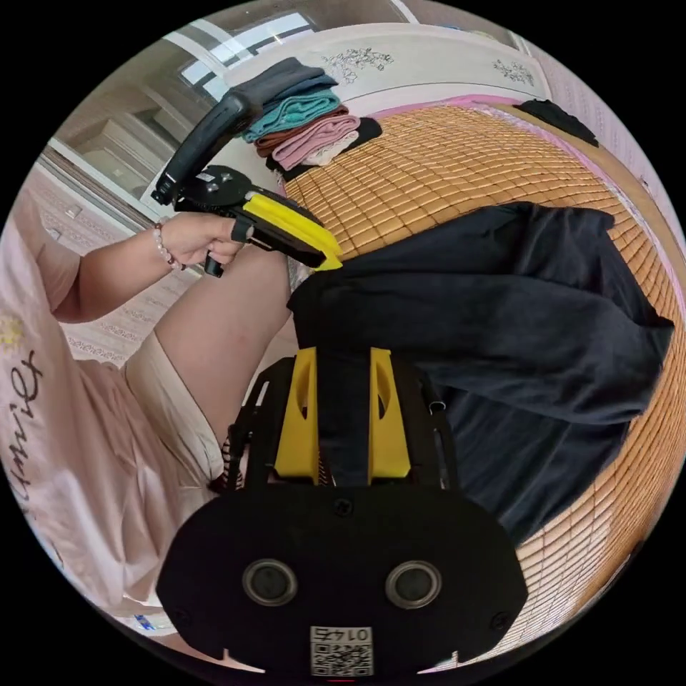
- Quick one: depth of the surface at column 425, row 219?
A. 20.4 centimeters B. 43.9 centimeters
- A
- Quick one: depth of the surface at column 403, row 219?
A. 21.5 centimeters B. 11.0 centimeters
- A
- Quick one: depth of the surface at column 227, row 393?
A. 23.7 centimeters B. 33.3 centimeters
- A
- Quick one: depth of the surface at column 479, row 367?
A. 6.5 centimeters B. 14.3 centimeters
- B
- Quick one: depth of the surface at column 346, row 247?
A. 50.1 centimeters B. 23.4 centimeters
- B
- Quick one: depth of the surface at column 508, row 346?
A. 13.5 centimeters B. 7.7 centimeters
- A
